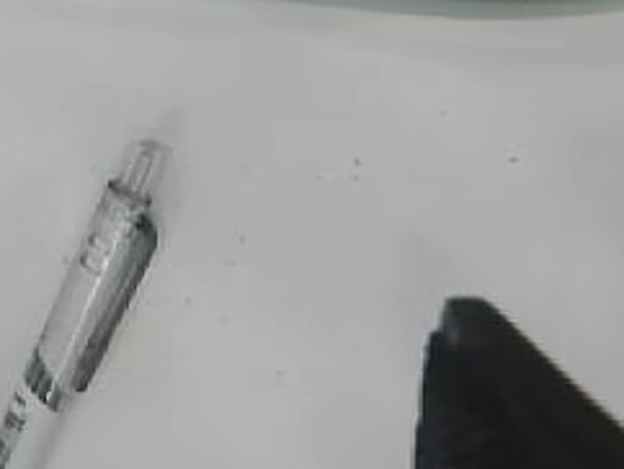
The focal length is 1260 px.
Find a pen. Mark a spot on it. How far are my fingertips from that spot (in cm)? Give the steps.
Where the fingertips would meet: pixel (186, 338), depth ≈ 12.1 cm
Pen: pixel (122, 238), depth ≈ 27.8 cm
Forward = object depth − fingertip depth = 27.8 − 12.1 = 15.7 cm
Right of the fingertips ≈ -1.6 cm
Down from the fingertips ≈ 1.1 cm
Total distance = √(forward² + right² + down²) = √(15.7² + (-1.6)² + 1.1²) = 15.8 cm
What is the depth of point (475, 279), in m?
0.284
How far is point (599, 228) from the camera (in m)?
0.280
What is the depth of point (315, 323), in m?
0.287
